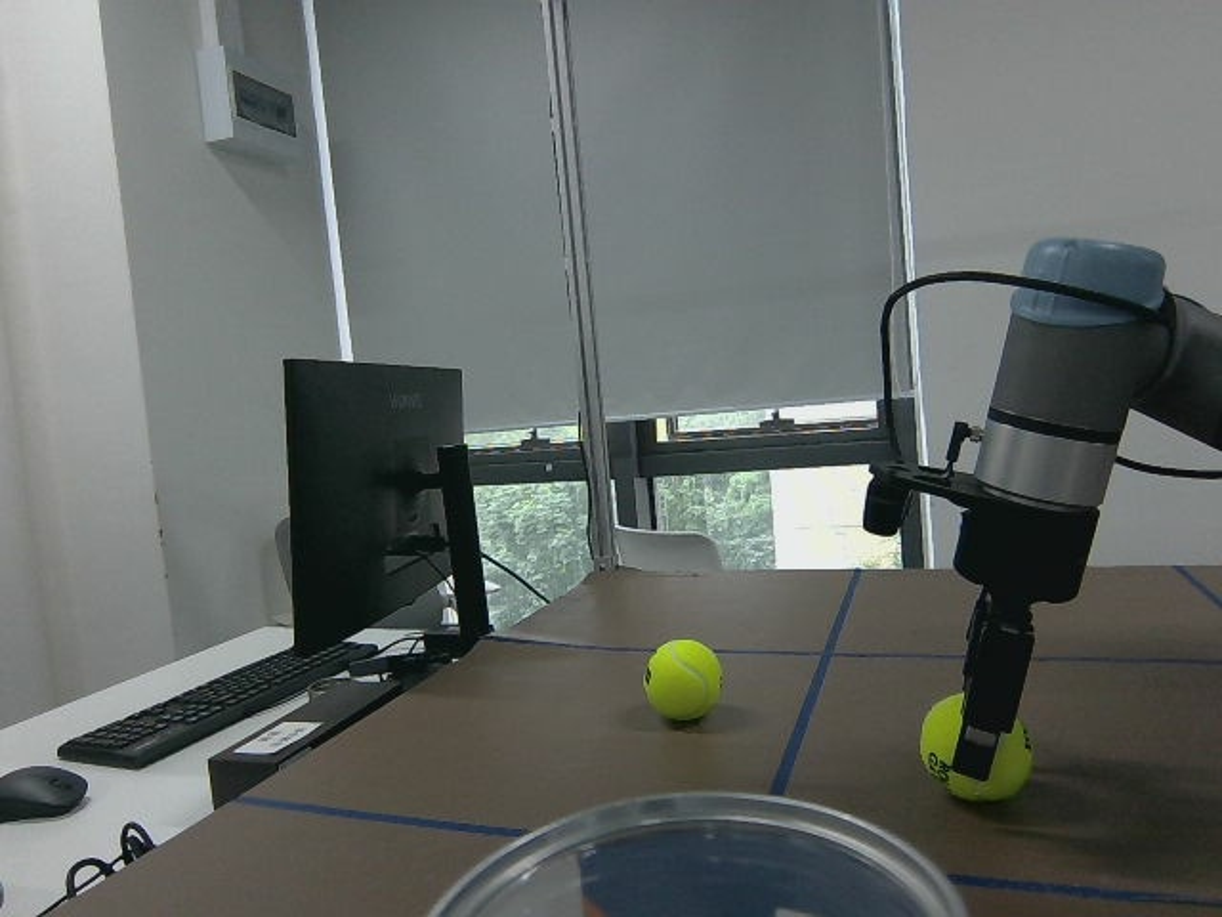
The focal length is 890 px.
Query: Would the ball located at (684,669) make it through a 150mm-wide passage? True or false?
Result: true
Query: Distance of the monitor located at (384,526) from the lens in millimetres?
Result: 1105mm
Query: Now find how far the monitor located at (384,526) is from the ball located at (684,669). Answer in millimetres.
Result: 509mm
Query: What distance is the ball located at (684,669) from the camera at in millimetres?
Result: 740mm
